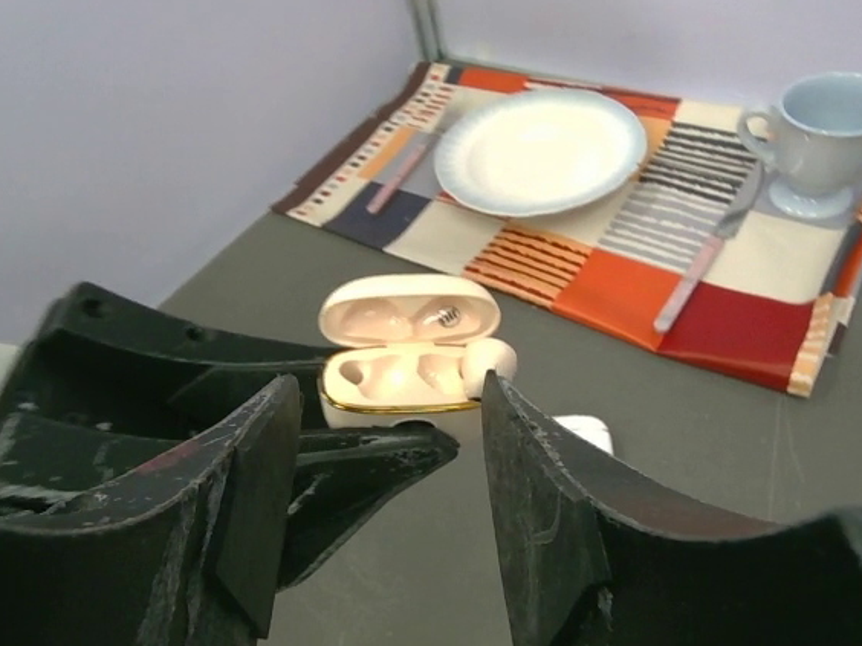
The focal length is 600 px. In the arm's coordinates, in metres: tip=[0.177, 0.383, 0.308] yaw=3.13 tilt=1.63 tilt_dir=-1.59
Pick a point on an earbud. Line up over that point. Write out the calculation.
Earbud: pixel (486, 355)
Spot straight below the gripper: (415, 450)
Gap right in the picture ≈ 0.024 m
Gap up in the picture ≈ 0.016 m
Picture right, in the arm's axes = (cos(yaw), sin(yaw)) = (cos(3.13), sin(3.13)) = (-1.000, 0.012)
Picture up, in the arm's axes = (-sin(yaw), cos(yaw)) = (-0.012, -1.000)
Move = gap right × picture right + gap up × picture up = 0.024 × (-1.000, 0.012) + 0.016 × (-0.012, -1.000) = (-0.024, -0.016) m
Goal = tip + move = (0.177, 0.383) + (-0.024, -0.016) = (0.153, 0.367) m
Length of the move = √((-0.024)² + (-0.016)²) = 0.029 m
Already lined up (within 0.02 m)? 0.029 ≥ 0.02, so no
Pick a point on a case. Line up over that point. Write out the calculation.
Case: pixel (414, 332)
Spot straight below the gripper: (415, 450)
Gap right in the picture ≈ 0.004 m
Gap up in the picture ≈ 0.031 m
Picture right, in the arm's axes = (cos(yaw), sin(yaw)) = (cos(3.13), sin(3.13)) = (-1.000, 0.012)
Picture up, in the arm's axes = (-sin(yaw), cos(yaw)) = (-0.012, -1.000)
Move = gap right × picture right + gap up × picture up = 0.004 × (-1.000, 0.012) + 0.031 × (-0.012, -1.000) = (-0.004, -0.031) m
Goal = tip + move = (0.177, 0.383) + (-0.004, -0.031) = (0.173, 0.352) m
Length of the move = √((-0.004)² + (-0.031)²) = 0.031 m
Already lined up (within 0.02 m)? 0.031 ≥ 0.02, so no
